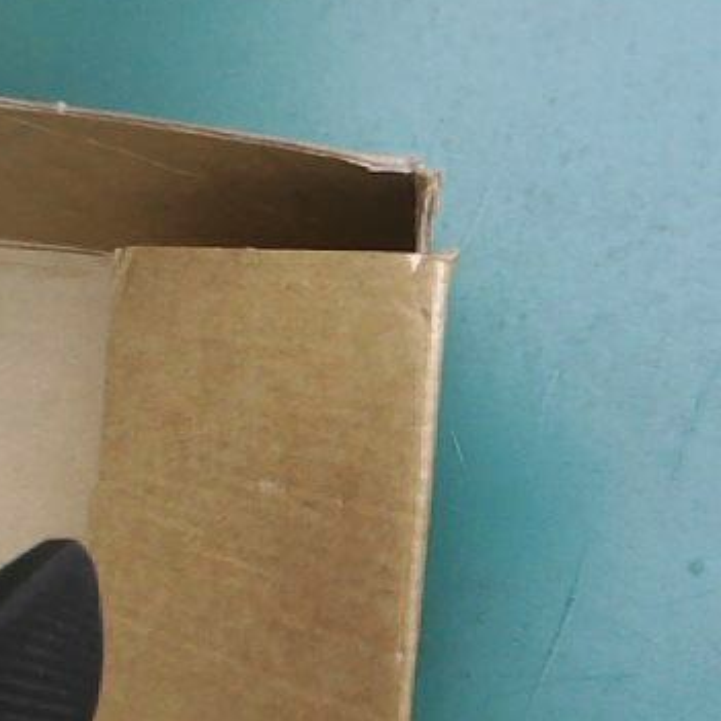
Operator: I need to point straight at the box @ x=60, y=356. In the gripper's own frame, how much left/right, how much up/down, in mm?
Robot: 109 left / 34 down
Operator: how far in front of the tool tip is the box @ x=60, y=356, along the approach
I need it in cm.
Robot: 17.6
